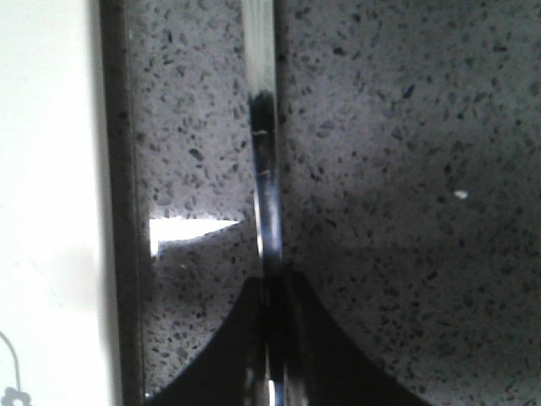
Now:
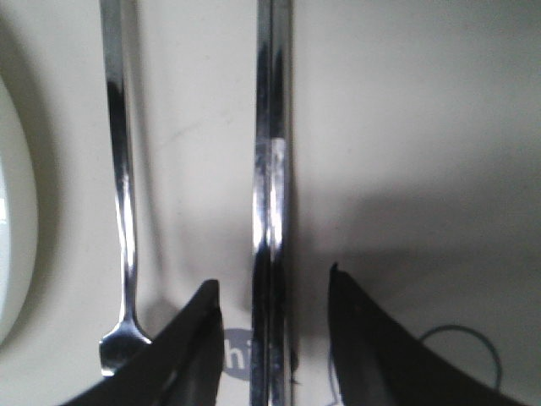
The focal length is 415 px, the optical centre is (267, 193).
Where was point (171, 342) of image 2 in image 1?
on the gripper
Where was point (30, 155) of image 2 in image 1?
out of view
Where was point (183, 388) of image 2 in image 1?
on the gripper
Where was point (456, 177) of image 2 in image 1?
out of view
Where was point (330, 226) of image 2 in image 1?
out of view
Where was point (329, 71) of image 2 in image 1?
out of view
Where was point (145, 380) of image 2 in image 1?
on the gripper
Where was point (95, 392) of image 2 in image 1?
on the gripper
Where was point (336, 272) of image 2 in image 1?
on the gripper
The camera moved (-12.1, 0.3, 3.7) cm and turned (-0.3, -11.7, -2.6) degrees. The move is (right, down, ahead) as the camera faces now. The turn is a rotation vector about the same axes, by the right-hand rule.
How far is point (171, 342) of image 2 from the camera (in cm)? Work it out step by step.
In image 1: it moves with the camera, so can't triangulate
Depth by eye ≈ 8.1 cm
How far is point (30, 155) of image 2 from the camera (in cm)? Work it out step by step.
In image 1: out of view, so can't triangulate
Depth by eye ≈ 15.2 cm
